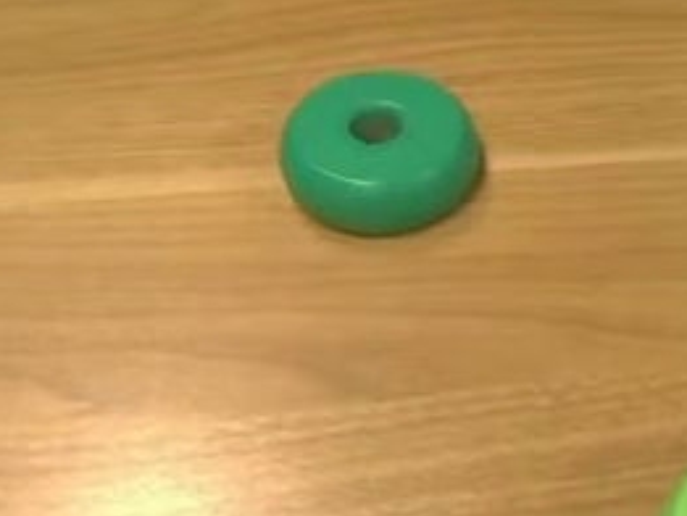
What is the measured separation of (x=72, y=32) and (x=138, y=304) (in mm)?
138

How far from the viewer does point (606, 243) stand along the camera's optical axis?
284 millimetres

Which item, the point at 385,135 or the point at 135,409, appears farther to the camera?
the point at 385,135

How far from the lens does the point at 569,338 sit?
262mm

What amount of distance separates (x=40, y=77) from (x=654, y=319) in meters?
0.221

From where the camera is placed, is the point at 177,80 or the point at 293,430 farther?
the point at 177,80

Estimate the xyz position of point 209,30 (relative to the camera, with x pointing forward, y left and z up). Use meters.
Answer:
(0.368, 0.048, 0.082)

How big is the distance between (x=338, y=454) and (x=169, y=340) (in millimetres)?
57

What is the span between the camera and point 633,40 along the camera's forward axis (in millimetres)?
347

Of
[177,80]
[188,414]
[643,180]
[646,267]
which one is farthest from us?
[177,80]

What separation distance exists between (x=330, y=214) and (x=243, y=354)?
0.048m

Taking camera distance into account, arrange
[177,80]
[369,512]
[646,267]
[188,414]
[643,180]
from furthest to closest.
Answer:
[177,80], [643,180], [646,267], [188,414], [369,512]

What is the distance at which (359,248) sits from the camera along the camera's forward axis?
0.949 feet

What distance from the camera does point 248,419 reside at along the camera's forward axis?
253mm

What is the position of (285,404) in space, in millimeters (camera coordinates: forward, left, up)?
(255, 14, -35)

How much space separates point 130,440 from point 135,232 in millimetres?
71

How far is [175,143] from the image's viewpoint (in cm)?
32.6

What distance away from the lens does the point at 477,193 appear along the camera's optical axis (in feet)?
0.988

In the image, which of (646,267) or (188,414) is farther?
(646,267)

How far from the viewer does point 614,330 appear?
263mm

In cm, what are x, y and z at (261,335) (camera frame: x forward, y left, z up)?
(27.1, 2.1, -2.0)

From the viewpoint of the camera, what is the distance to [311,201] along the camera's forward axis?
0.290m

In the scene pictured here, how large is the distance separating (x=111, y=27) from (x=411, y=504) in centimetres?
22.1
